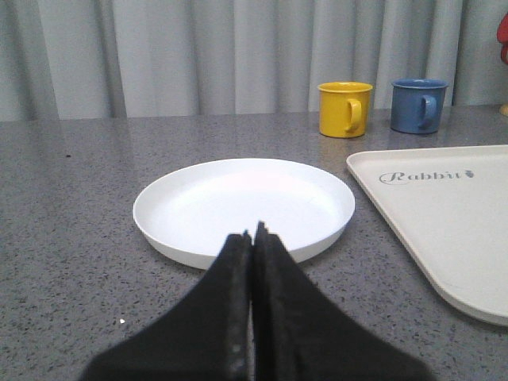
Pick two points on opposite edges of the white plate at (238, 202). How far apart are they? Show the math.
Physical span ≈ 17.6 cm
Opposite edges: (133, 220), (355, 204)
Span in the image = √((355 - 133)² + (220 - 204)²) = 223 px
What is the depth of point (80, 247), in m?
0.301
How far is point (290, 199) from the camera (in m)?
0.369
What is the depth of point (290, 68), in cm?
69.7
